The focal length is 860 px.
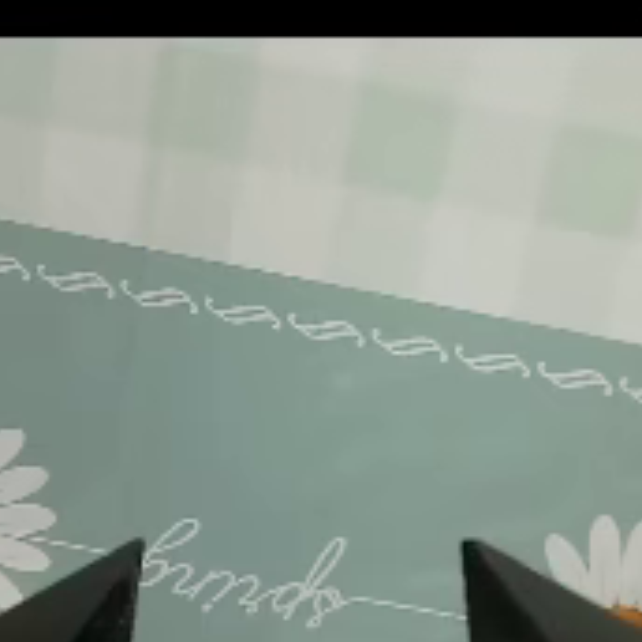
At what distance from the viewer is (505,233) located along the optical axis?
1.170 ft

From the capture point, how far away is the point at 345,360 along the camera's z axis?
0.36 metres

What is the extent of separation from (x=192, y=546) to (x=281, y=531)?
41 mm

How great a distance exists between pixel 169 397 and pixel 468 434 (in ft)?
0.42

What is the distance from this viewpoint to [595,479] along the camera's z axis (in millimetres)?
370

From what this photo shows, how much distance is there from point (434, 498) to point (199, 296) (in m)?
0.13

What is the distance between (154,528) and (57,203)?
0.14m

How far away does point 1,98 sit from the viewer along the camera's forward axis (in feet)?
1.13

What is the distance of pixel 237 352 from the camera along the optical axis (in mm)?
362

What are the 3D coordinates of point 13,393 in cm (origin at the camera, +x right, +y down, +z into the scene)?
(-13.2, 3.1, 36.3)

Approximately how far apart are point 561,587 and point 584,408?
216 mm

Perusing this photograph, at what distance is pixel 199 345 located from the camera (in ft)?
1.19

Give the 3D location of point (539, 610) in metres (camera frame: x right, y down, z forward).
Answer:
(0.039, 0.052, 0.150)

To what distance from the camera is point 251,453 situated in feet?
1.20

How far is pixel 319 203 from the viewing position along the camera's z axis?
13.94 inches

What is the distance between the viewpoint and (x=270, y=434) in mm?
366

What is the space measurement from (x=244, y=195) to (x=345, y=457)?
11.8 cm

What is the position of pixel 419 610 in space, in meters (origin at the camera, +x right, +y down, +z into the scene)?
(0.044, 0.129, 0.375)
